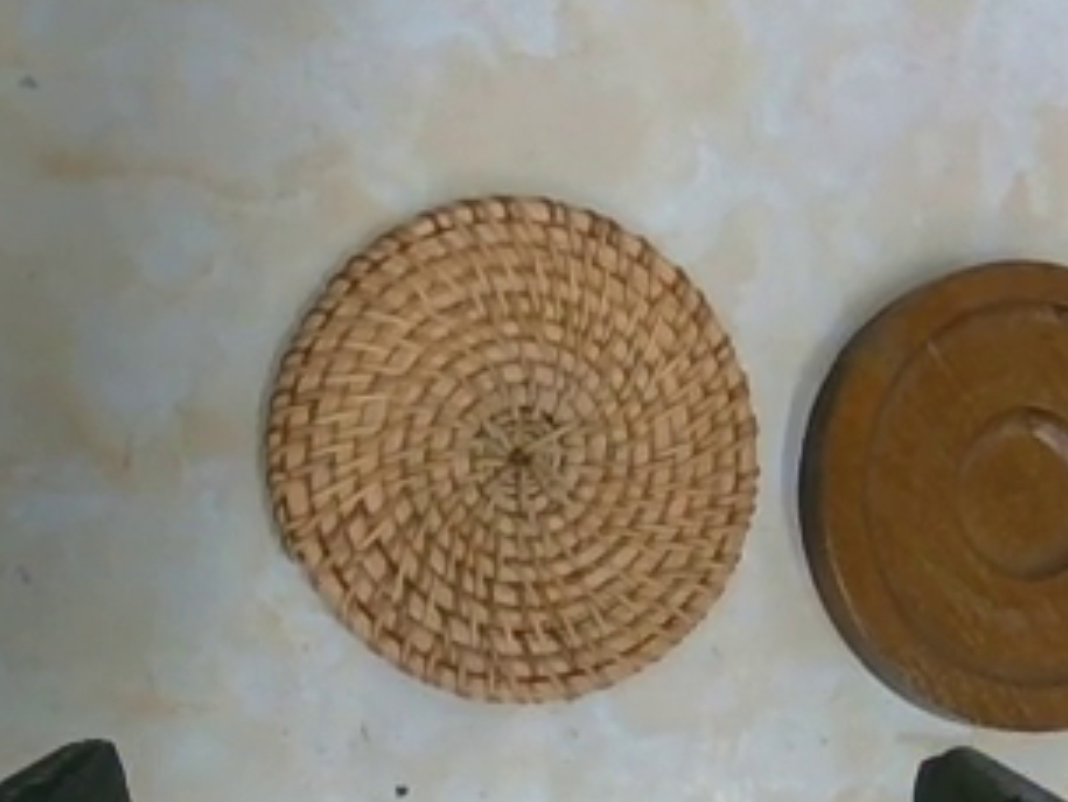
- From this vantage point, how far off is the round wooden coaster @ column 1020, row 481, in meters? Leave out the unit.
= 0.318
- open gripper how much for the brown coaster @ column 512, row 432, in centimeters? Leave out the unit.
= 10.4
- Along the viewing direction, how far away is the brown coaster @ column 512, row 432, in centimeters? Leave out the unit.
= 29.0
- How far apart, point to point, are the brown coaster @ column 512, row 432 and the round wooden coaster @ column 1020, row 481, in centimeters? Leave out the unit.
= 12.2
